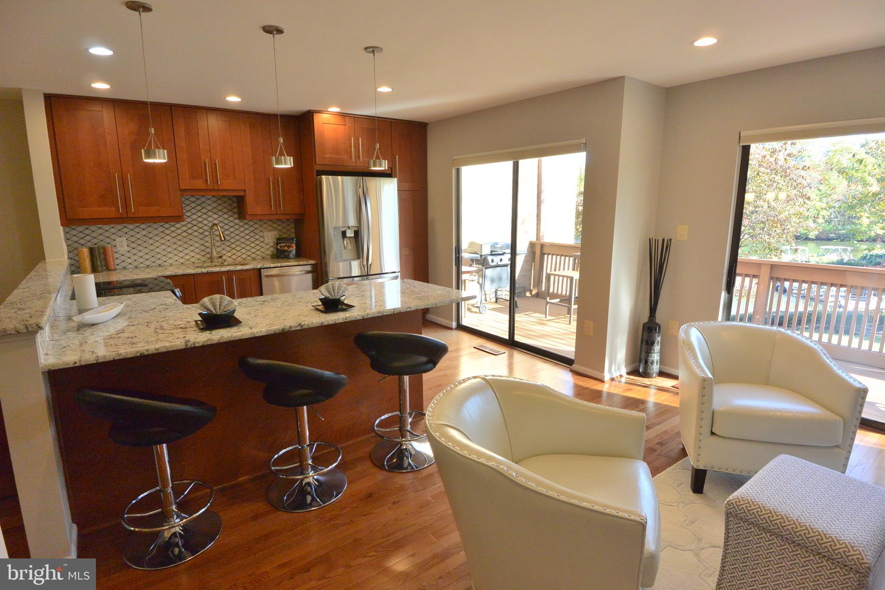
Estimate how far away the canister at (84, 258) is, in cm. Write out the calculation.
Edge pixels: (82, 247), (86, 273)
Physical size ≈ 24.0 cm
Apparent size = sqrt((86 - 82)^2 + (273 - 247)^2) = 26 px
Focal length ≈ 440 px
Depth = focal length * physical size / apparent size = 440 * 24.0 / 26 = 406.2 cm
